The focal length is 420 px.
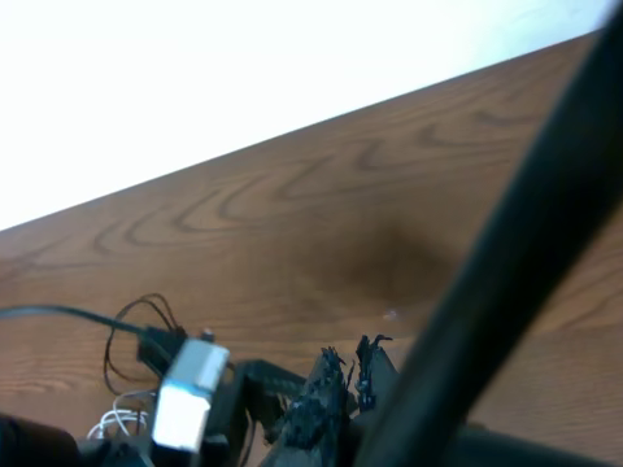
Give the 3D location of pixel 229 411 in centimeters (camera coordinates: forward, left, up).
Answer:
(27.6, 5.3, -11.5)

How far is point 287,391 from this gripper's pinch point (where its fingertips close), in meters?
0.222

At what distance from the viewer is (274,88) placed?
1.922 feet

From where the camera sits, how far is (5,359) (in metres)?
0.819

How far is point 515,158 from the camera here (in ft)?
1.625

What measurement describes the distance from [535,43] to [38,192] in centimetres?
88.3

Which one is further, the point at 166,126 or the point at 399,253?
the point at 166,126

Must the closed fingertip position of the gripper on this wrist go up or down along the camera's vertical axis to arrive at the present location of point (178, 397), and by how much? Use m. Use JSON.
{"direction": "down", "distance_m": 0.049}

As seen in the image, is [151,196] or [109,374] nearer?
[109,374]

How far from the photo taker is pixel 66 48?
524mm

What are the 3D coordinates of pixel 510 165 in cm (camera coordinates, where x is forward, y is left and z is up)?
(49.6, -24.3, 8.3)

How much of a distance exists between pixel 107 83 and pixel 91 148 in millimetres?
169

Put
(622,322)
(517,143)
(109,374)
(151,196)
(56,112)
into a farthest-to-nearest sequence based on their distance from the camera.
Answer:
1. (151,196)
2. (109,374)
3. (56,112)
4. (517,143)
5. (622,322)

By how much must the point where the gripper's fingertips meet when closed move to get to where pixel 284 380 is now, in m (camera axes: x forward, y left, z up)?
(0.211, 0.025, -0.072)

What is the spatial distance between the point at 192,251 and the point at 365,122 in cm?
33.9

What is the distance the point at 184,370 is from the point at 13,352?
0.782 metres

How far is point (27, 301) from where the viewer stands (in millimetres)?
848

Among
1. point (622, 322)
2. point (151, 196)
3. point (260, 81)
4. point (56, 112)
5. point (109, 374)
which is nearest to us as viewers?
point (622, 322)

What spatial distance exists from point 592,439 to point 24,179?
0.932 metres

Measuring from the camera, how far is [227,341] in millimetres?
604

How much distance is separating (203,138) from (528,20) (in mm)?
487

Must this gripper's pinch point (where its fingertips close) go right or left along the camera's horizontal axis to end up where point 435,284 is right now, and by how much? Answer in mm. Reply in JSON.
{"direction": "right", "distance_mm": 142}

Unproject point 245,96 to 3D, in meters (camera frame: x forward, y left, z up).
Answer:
(0.599, 0.091, 0.193)

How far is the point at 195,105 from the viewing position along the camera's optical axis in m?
0.615

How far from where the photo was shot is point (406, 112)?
0.589 metres

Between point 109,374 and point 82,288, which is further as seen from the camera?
point 82,288

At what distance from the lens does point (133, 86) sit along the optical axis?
57.6 cm
